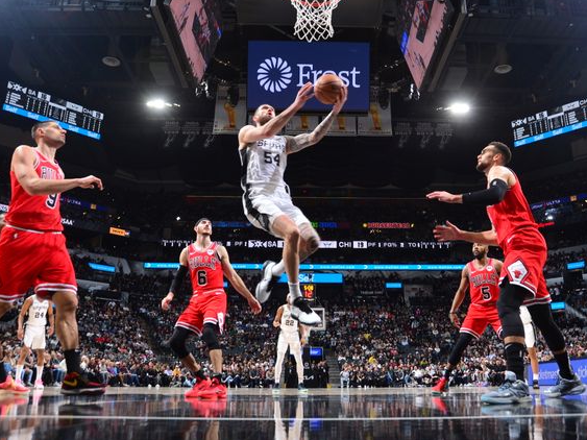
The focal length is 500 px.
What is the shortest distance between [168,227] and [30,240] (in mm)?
29971

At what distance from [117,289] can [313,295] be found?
11.6 metres

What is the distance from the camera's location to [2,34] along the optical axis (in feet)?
53.7

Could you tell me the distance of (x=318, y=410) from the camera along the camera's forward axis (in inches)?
153

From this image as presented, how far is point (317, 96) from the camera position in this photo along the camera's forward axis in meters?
4.54

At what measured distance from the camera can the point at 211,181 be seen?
2827cm

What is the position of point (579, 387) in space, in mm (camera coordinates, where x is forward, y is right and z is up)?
(4391, 2561, -1500)

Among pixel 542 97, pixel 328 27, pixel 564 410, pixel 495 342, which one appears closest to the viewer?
pixel 564 410

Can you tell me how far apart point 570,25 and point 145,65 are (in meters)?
13.9

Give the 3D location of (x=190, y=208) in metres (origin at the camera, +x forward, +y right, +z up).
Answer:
(34.37, -6.88, 0.84)

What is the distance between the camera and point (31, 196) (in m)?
4.26

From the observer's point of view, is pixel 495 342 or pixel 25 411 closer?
pixel 25 411

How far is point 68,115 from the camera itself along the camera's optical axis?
70.2ft

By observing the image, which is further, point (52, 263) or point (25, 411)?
point (52, 263)

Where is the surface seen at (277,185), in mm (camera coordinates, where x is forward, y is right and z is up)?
(4784, -143, 334)

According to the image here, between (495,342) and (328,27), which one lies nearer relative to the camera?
(328,27)

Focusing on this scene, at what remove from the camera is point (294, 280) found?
470cm

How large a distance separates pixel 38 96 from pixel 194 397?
18.9 metres

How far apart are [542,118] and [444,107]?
13.7ft

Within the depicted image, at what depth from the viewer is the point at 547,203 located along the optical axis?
29.7m

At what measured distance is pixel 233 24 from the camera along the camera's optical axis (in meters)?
16.2

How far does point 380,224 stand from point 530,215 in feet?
96.8

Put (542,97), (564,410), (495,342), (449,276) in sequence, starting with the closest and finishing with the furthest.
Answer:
(564,410) < (542,97) < (495,342) < (449,276)
